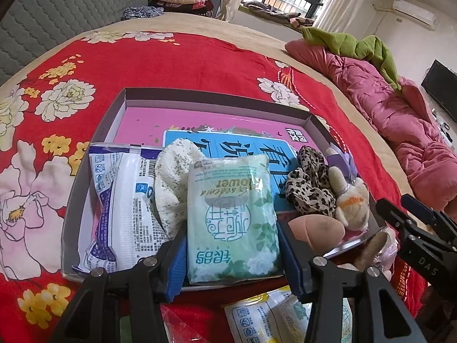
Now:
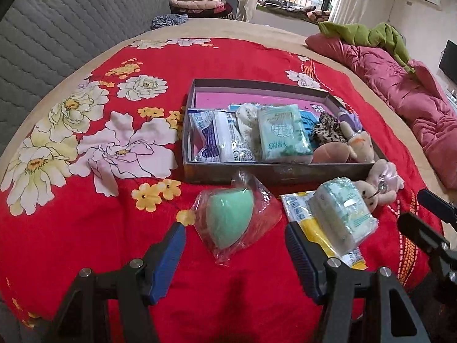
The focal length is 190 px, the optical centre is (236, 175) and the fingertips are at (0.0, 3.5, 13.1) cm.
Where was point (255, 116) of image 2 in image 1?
[187, 172]
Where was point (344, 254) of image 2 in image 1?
out of view
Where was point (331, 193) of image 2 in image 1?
[306, 321]
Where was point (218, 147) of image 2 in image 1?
[111, 246]
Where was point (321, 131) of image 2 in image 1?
[301, 187]
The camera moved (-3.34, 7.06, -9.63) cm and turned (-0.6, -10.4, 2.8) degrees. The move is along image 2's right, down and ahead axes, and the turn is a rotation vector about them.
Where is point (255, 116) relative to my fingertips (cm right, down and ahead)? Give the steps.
In image 1: (187, 172)
Lens distortion: small
Corrected for the turn = (187, 172) rotated by (0.6, 10.4, -2.8) degrees = (222, 172)
Disparity in y = 172 − 116 = 56 px
Pixels from centre = 172 − 175 = -3 px
Depth = (focal length × move down − pixels from centre × move ahead) / disparity = (190 × 7.06 − (-3) × (-9.63)) / 56 = (1341.4 − 28.89) / 56 = 1312.51 / 56 = 23.4 cm
Right of the camera ≈ 2.4 cm
Down from the camera ≈ -7.7 cm
From the fingertips = (right, down, depth) − fingertips = (2.4, -7.7, 23.4) − (0.0, 3.5, 13.1) = (2.4, -11.2, 10.3) cm
Would the fingertips close on that exact spot? no
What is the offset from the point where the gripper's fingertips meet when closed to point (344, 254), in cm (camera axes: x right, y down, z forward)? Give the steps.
In image 1: out of view, so can't triangulate
Depth ≈ 15.6 cm
Right of the camera ≈ 10.8 cm
Down from the camera ≈ 7.9 cm
From the fingertips = (right, down, depth) − fingertips = (10.8, 7.9, 15.6) − (0.0, 3.5, 13.1) = (10.8, 4.4, 2.5) cm
Would the fingertips close on that exact spot? no
